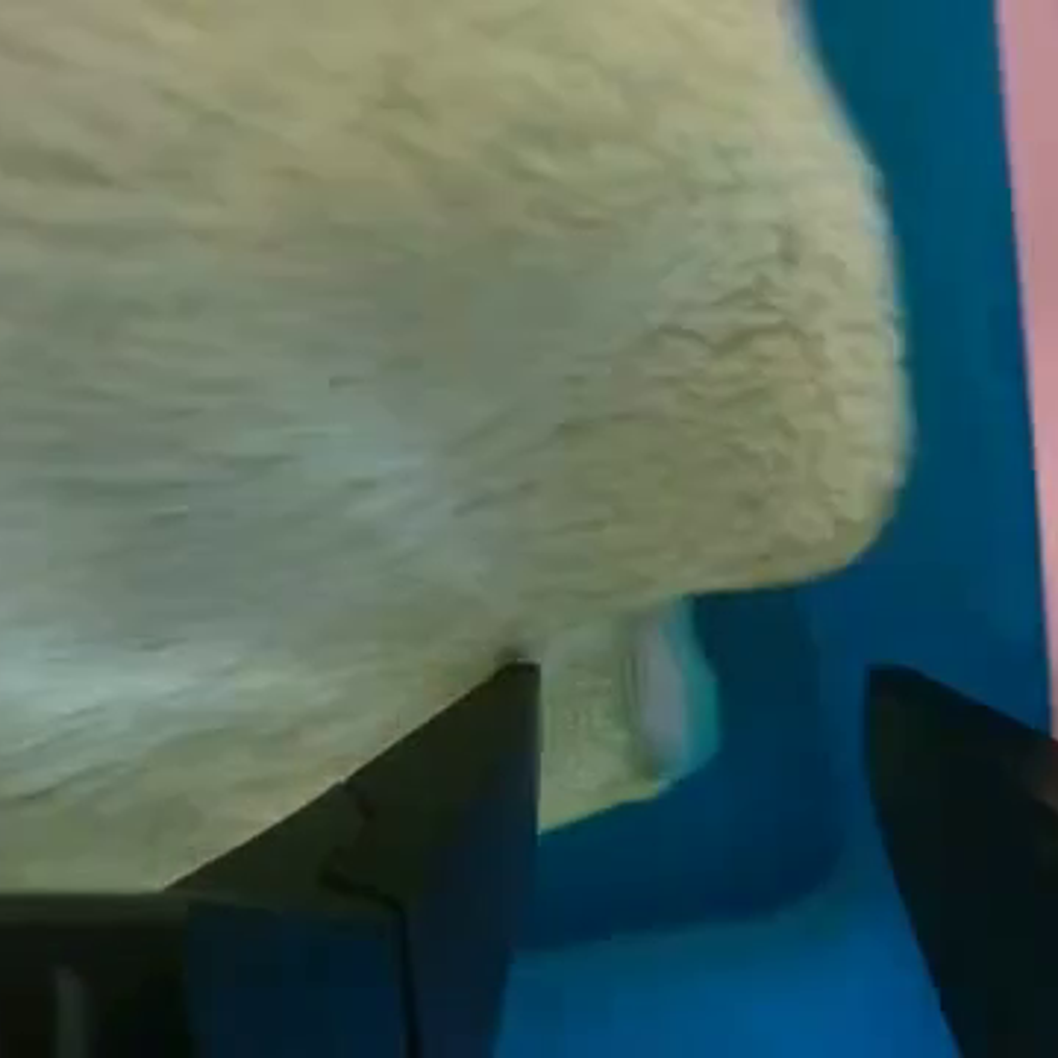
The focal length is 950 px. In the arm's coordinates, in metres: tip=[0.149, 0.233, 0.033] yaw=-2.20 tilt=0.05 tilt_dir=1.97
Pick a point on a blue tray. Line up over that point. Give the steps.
Blue tray: at (938, 351)
Spot straight below the gripper: (695, 569)
Offset right in the picture ~ 0.035 m
Offset up in the picture ~ 0.030 m
Picture right, in the arm's axes = (cos(yaw), sin(yaw)) = (cos(-2.20), sin(-2.20)) = (-0.589, -0.808)
Picture up, in the arm's axes = (-sin(yaw), cos(yaw)) = (0.808, -0.589)
Move = offset right * picture right + offset up * picture up = 0.035 * (-0.589, -0.808) + 0.030 * (0.808, -0.589) = (0.004, -0.046) m
Goal = tip + move = (0.149, 0.233) + (0.004, -0.046) = (0.153, 0.187) m
Length of the move = sqrt(0.004**2 + (-0.046)**2) = 0.046 m
Lined up already (within 0.02 m)? 0.046 >= 0.02, so no
